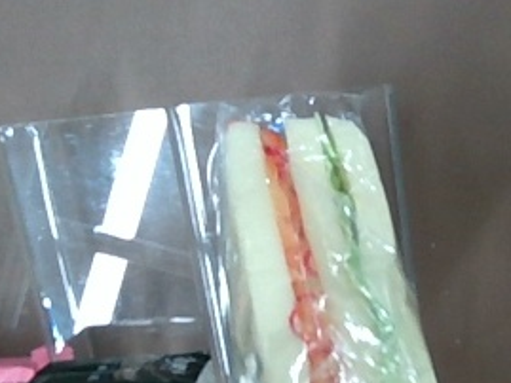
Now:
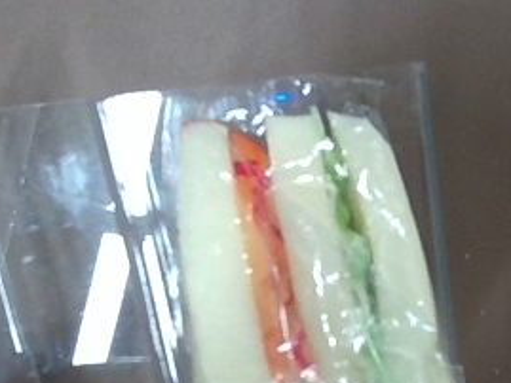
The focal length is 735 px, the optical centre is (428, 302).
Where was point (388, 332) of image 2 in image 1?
[364, 251]
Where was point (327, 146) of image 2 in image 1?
[325, 138]
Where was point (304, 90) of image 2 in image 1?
[310, 101]
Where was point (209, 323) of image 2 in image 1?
[250, 241]
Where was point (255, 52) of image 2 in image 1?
[265, 80]
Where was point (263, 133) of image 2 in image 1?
[282, 129]
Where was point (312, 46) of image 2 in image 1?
[310, 77]
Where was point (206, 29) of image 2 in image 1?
[227, 62]
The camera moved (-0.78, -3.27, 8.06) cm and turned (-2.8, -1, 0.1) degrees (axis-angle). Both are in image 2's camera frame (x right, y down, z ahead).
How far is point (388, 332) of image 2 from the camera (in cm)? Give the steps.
Same point in image 1: (364, 251)
Lens distortion: small
Without the rotation = (364, 251) rotated by (2.8, 1, -0.1) degrees = (377, 215)
Parallax in y = 215 - 332 = -117 px
Pixels from centre = 215 - 302 = -87 px
Depth = (focal length * move down - pixels from centre * move ahead) / parallax = (735 * (-3.27) - (-87) * 8.06) / (-117) = (-2403.45 - (-701.22)) / (-117) = -1702.23 / (-117) = 14.5 cm
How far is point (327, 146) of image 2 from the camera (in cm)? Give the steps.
Same point in image 1: (325, 138)
Lens distortion: small
Without the rotation = (325, 138) rotated by (2.8, 1, -0.1) degrees = (337, 100)
Parallax in y = 100 - 146 = -46 px
Pixels from centre = 100 - 302 = -202 px
Depth = (focal length * move down - pixels from centre * move ahead) / parallax = (735 * (-3.27) - (-202) * 8.06) / (-46) = (-2403.45 - (-1628.12)) / (-46) = -775.33 / (-46) = 16.9 cm
